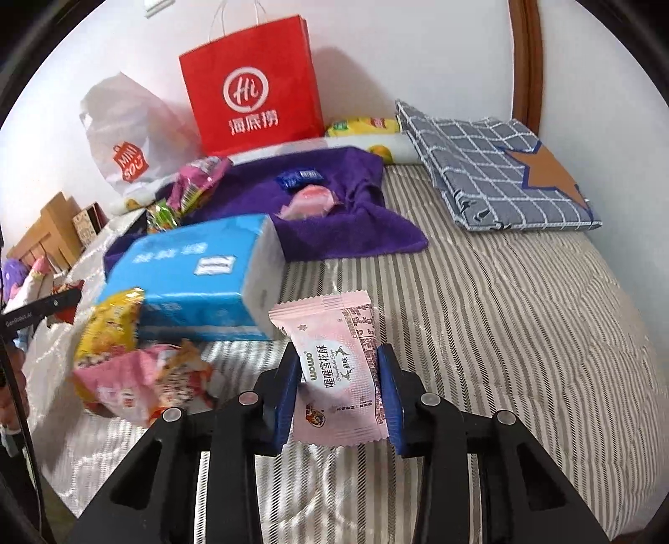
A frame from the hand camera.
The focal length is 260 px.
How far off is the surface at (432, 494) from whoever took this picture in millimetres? 41 mm
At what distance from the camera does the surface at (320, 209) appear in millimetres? 255 mm
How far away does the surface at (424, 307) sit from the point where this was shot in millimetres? 183 mm
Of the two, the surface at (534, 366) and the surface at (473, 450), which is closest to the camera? The surface at (473, 450)
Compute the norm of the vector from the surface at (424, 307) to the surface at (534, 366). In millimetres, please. 96 mm
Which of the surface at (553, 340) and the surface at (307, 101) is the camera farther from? The surface at (307, 101)
